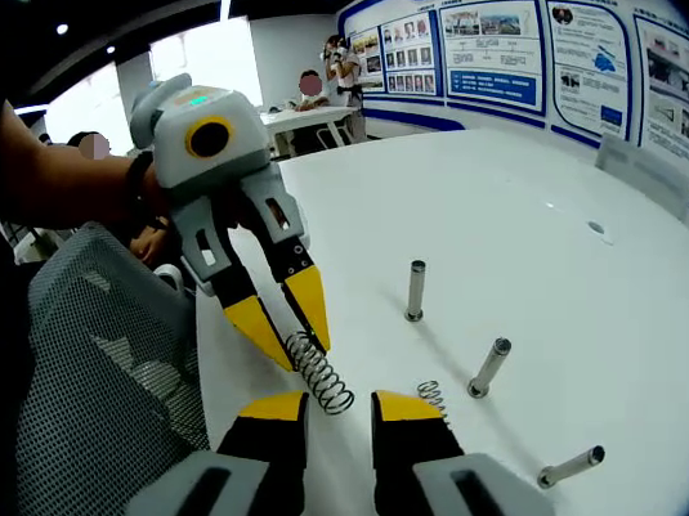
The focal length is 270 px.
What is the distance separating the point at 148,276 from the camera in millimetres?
240

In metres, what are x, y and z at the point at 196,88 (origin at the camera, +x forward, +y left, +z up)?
(0.127, 0.091, 0.107)

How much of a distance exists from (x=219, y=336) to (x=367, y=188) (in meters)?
0.36

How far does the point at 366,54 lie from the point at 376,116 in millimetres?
1010

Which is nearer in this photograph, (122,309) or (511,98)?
(122,309)

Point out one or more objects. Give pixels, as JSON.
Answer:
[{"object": "spring", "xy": [321, 378]}]

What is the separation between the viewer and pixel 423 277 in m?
0.20

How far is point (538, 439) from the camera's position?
0.12m

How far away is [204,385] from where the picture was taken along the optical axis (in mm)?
192

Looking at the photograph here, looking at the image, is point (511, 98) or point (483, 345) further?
point (511, 98)

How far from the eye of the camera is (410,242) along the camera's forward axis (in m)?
0.33

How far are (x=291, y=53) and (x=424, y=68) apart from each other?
2.28m

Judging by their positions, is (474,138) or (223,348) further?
(474,138)

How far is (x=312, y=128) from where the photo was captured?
221.5 centimetres

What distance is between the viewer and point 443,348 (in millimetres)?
202

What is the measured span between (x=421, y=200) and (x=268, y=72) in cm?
430.7

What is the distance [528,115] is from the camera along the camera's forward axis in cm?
162.5

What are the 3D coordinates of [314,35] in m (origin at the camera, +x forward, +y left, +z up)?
(3.346, 0.467, 3.669)
